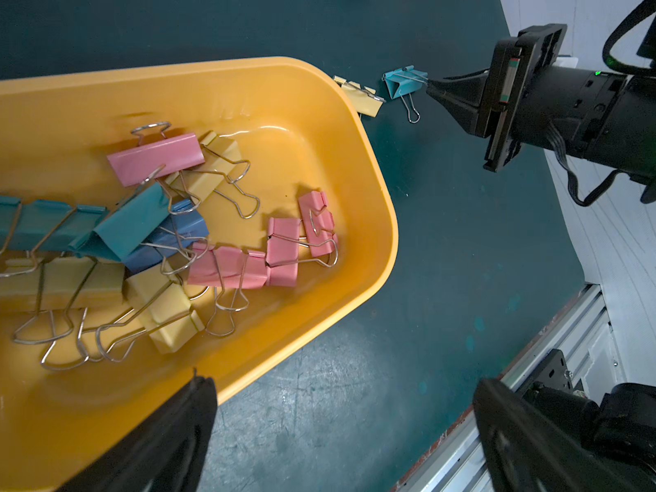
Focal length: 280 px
the yellow-orange storage box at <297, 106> lateral position vs fingertips = 3.8 cm to the left
lateral correction for the yellow clip at <361, 98> = Right
fingertip-to-teal clip at <401, 83> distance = 30.1 cm
